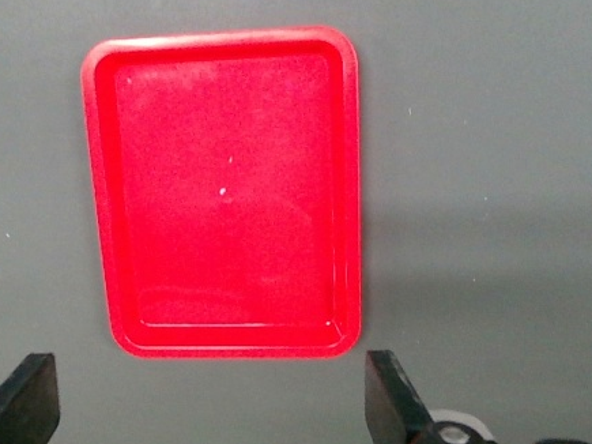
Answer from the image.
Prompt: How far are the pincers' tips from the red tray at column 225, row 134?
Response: 39.1 cm.

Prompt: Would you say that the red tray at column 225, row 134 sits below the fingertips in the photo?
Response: No.

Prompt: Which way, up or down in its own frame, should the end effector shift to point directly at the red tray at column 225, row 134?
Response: Up.

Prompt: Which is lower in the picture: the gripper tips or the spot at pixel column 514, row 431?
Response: The spot at pixel column 514, row 431.

